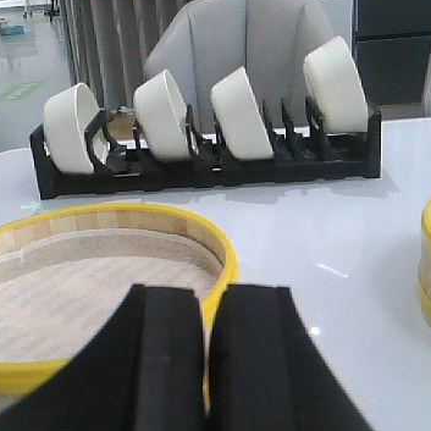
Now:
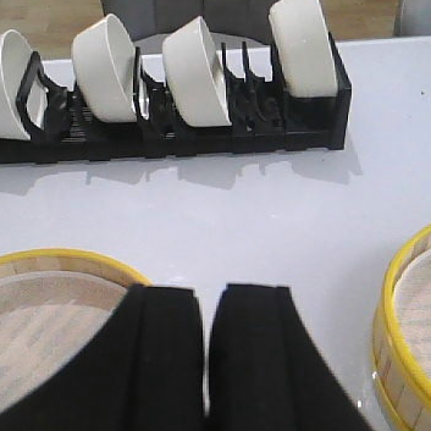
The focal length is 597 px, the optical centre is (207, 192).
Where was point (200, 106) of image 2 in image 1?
[247, 138]
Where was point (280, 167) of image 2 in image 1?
[320, 190]
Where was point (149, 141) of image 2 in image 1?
[199, 171]
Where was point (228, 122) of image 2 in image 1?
[271, 155]
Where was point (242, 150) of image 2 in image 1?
[284, 180]
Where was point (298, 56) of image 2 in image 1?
[330, 87]
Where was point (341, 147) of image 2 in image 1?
[377, 175]
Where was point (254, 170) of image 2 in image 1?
[296, 193]
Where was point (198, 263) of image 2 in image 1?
[245, 247]
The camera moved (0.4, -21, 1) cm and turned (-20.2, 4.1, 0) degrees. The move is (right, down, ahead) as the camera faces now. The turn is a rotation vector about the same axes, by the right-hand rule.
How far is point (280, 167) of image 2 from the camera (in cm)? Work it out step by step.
Match in image 1: (320, 190)
Lens distortion: small
Without the rotation = (320, 190) rotated by (20.2, -4.1, 0) degrees = (282, -29)
Shift in y = -29 - 167 = -196 px
Pixels from centre = -29 - 192 = -221 px
Depth = (focal length * move down - pixels from centre * move ahead) / shift = (597 * (-21) - (-221) * 1) / (-196) = (-12537 - (-221)) / (-196) = -12316 / (-196) = 62.8 cm
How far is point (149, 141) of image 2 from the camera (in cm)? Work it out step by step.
Match in image 1: (199, 171)
Lens distortion: small
Without the rotation = (199, 171) rotated by (20.2, -4.1, 0) degrees = (153, -52)
Shift in y = -52 - 141 = -193 px
Pixels from centre = -52 - 192 = -244 px
Depth = (focal length * move down - pixels from centre * move ahead) / shift = (597 * (-21) - (-244) * 1) / (-193) = (-12537 - (-244)) / (-193) = -12293 / (-193) = 63.7 cm
